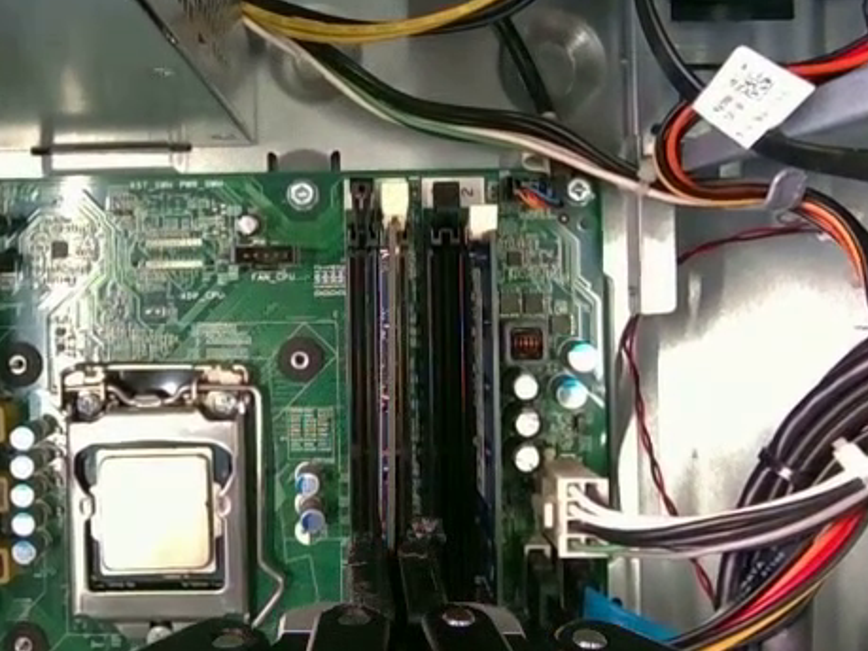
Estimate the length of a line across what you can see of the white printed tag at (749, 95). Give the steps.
Physical size ≈ 1.3 cm
Edge pixels: (720, 72), (782, 120)
Size in pixels = √((782 - 720)² + (120 - 72)²) = 78 px
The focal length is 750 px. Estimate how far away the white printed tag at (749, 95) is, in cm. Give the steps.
Depth = focal length × physical size / size in pixels = 750 × 1.3 / 78 = 12.5 cm
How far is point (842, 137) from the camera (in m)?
0.127
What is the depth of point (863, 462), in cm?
14.0
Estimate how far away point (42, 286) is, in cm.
19.9
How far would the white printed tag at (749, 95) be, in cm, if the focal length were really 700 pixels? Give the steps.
Depth = focal length × physical size / size in pixels = 700 × 1.3 / 78 = 11.7 cm
